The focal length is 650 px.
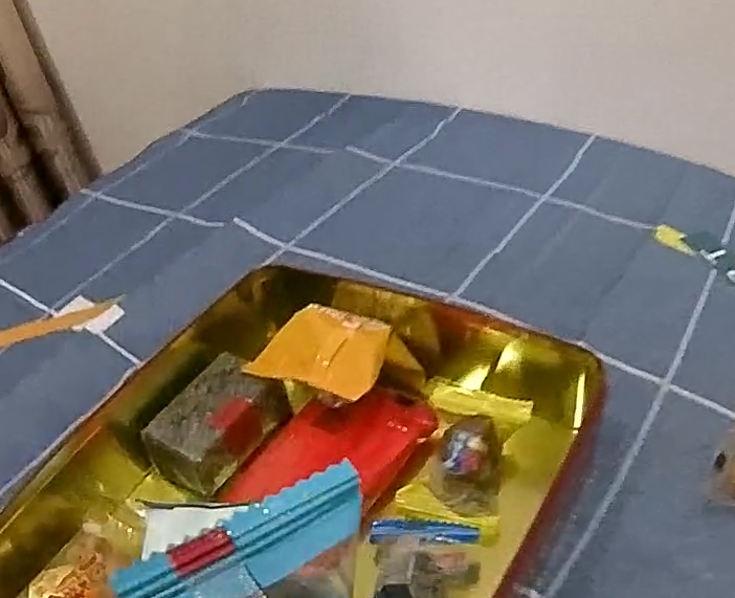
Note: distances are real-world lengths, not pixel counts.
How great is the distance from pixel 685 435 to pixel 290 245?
268 millimetres

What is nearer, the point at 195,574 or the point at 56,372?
the point at 195,574

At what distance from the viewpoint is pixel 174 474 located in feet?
0.875

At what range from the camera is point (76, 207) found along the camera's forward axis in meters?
0.548

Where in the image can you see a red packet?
(354, 445)

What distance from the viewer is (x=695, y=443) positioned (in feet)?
0.826

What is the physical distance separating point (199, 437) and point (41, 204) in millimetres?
951

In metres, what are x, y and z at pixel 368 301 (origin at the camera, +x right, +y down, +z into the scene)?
(0.000, 0.001, 0.292)

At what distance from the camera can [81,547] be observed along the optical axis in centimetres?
22.8

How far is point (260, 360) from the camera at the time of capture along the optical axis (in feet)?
0.932

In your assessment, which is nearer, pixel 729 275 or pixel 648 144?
pixel 729 275

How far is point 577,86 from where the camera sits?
47.7 cm

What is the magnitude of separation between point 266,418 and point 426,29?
1.323ft

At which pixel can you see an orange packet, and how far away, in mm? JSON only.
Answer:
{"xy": [323, 351], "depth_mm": 270}

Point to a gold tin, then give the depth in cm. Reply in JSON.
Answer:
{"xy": [563, 348], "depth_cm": 24.0}

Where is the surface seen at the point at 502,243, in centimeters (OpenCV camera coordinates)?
(8.2, -3.5, 38.8)

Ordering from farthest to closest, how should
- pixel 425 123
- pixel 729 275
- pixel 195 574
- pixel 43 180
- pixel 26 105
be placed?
pixel 43 180 > pixel 26 105 > pixel 425 123 > pixel 729 275 > pixel 195 574

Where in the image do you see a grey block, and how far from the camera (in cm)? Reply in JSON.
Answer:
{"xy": [202, 429], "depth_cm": 26.2}

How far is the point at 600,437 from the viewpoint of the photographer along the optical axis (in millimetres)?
263

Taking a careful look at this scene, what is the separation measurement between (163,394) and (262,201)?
0.236 metres

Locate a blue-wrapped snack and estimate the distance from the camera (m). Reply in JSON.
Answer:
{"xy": [254, 597], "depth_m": 0.085}

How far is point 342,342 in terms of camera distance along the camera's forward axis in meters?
0.270
